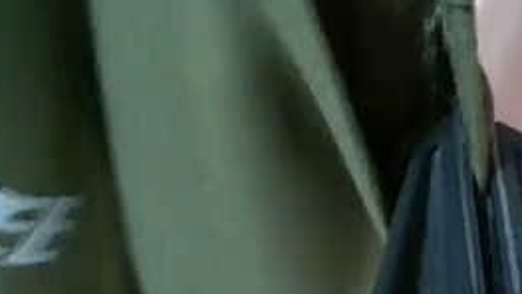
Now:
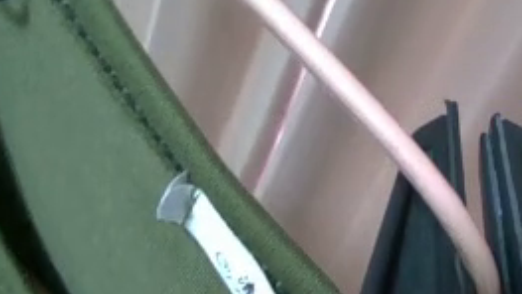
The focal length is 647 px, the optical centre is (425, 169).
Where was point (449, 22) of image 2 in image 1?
out of view
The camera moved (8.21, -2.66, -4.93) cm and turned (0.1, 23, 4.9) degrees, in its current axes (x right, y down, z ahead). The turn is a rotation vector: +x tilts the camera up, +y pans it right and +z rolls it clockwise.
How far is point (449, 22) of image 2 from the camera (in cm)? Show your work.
In image 1: out of view, so can't triangulate
Estimated depth ≈ 59.1 cm
